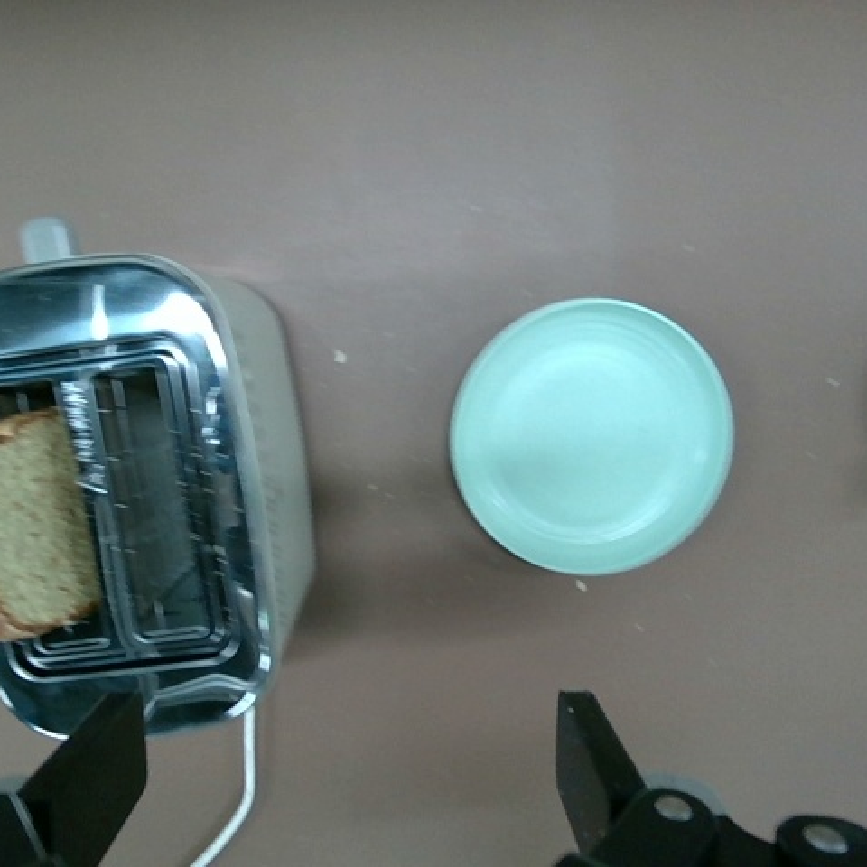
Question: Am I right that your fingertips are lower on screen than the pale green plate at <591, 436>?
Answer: yes

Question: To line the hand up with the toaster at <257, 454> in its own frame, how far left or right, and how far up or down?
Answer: 6.2 cm to the left, then 3.8 cm up

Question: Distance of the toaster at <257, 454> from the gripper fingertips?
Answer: roughly 21.4 cm

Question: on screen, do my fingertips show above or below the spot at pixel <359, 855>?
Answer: above

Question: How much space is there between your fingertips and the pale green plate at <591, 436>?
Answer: roughly 39.2 cm

